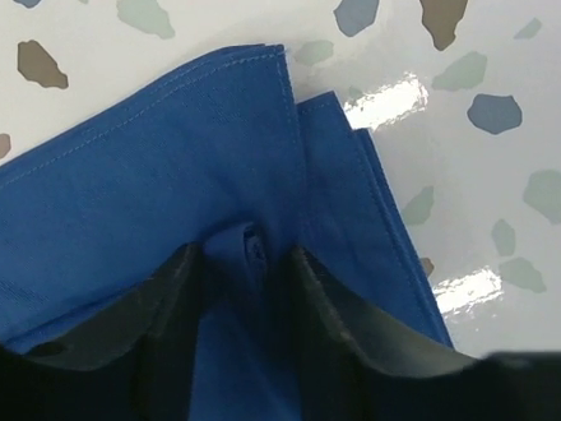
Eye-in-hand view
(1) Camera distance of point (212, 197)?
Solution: I'd estimate 5.8 inches.
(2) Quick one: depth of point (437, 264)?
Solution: Roughly 6.3 inches from the viewpoint.
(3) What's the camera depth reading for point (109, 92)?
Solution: Roughly 6.0 inches.
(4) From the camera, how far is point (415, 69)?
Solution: It's 6.0 inches away.
